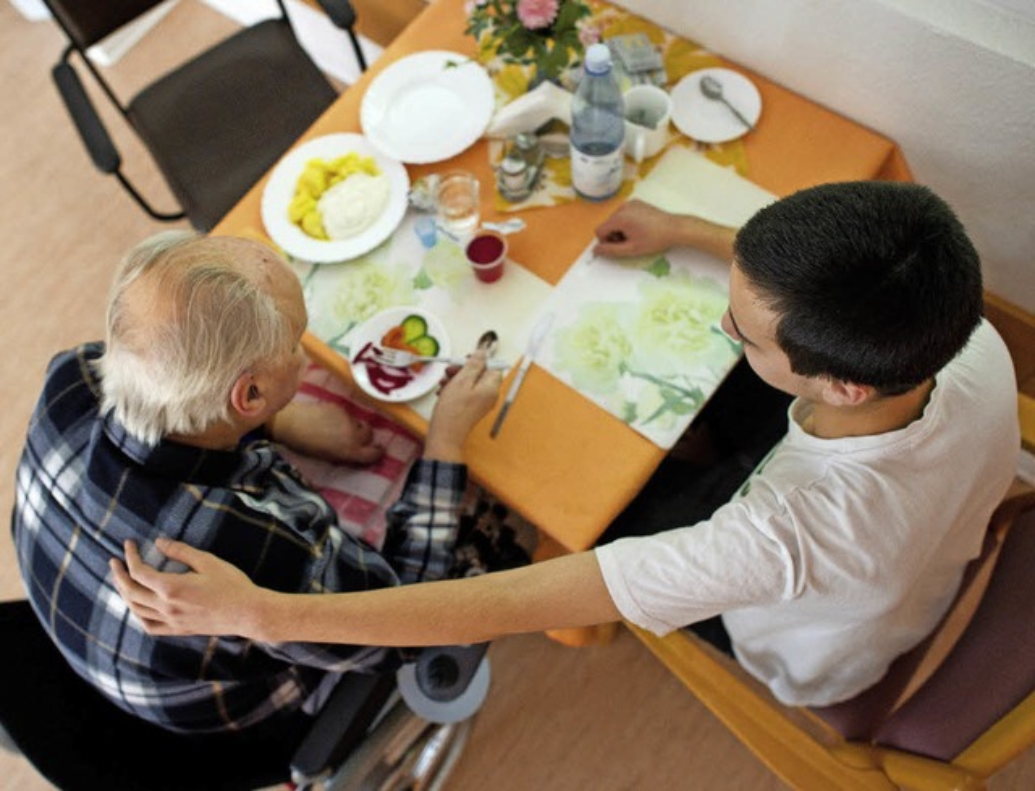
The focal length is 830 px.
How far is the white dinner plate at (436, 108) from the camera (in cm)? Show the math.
Edges: (360, 107), (496, 107)
Actual span ≈ 26.7 cm
Apparent span = 496 - 360 = 136 px
Depth = focal length · actual span / apparent span = 830 · 26.7 / 136 = 162.9 cm
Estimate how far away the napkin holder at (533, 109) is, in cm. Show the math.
Edges: (486, 130), (571, 113)
Actual span ≈ 16.2 cm
Apparent span = √((571 - 486)² + (130 - 113)²) = 87 px
Depth = focal length · actual span / apparent span = 830 · 16.2 / 87 = 154.6 cm
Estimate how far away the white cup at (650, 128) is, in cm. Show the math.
Edges: (646, 84), (649, 159)
Actual span ≈ 13.7 cm
Apparent span = √((649 - 646)² + (159 - 84)²) = 75 px
Depth = focal length · actual span / apparent span = 830 · 13.7 / 75 = 151.6 cm
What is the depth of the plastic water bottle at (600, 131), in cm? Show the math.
Edges: (597, 43), (597, 200)
Actual span ≈ 27.3 cm
Apparent span = 200 - 43 = 157 px
Depth = focal length · actual span / apparent span = 830 · 27.3 / 157 = 144.3 cm
